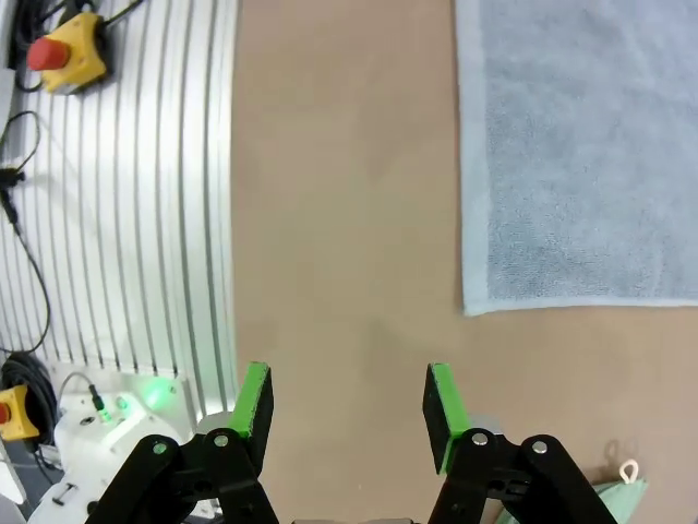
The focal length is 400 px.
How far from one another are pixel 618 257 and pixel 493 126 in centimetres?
13.5

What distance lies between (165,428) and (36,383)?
24.6 cm

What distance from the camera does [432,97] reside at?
0.233 meters

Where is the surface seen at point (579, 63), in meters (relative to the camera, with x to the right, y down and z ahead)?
(0.162, -0.145, 0.220)

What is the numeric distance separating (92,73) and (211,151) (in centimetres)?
18.0

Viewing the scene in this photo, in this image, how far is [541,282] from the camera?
0.829ft

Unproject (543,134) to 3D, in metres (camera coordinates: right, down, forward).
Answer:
(0.129, -0.090, 0.233)

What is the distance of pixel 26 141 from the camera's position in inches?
15.36

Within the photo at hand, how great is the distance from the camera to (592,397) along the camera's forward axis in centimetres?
26.9

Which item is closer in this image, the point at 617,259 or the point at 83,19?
the point at 617,259

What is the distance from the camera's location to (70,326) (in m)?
0.436

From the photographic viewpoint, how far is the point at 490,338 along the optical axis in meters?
0.263

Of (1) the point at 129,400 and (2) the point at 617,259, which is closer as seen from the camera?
(2) the point at 617,259

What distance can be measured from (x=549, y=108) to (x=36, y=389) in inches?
28.10

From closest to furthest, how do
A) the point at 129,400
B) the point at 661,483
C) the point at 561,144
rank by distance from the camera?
the point at 561,144 < the point at 661,483 < the point at 129,400

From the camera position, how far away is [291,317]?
0.267m

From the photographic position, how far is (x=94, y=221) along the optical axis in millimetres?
405

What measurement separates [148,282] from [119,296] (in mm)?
51

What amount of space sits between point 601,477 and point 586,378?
128 millimetres

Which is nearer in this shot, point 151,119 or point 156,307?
point 151,119

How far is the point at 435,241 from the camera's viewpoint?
252mm

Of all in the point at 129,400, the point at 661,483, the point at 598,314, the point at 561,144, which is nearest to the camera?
the point at 561,144

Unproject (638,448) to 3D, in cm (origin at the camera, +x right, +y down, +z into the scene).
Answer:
(27.6, 17.2, 27.9)
